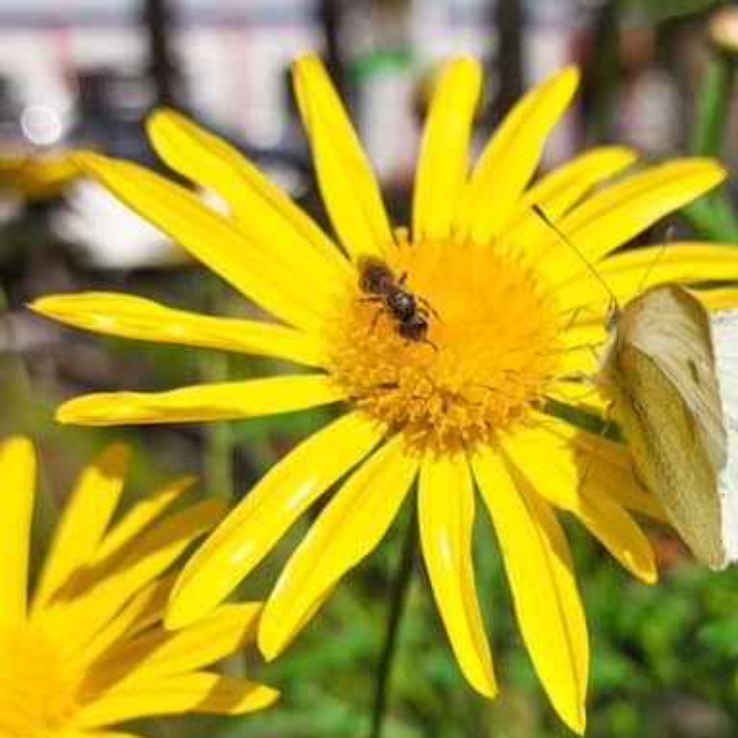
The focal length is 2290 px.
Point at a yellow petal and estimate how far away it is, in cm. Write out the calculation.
Location: (176, 324)
Endpoints: (33, 301), (322, 351)
Size in the image = √((322 − 33)² + (351 − 301)²) = 293 px
Physical size ≈ 2.1 cm
Depth = focal length × physical size / size in the image = 2290 × 2.1 / 293 = 16.4 cm
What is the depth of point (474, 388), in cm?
17.5
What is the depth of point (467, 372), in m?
0.176
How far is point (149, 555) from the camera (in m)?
0.170
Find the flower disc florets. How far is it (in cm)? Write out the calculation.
Location: (455, 347)
Endpoints: (342, 386), (552, 305)
Size in the image = √((552 − 342)² + (386 − 305)²) = 225 px
Physical size ≈ 1.7 cm
Depth = focal length × physical size / size in the image = 2290 × 1.7 / 225 = 17.3 cm
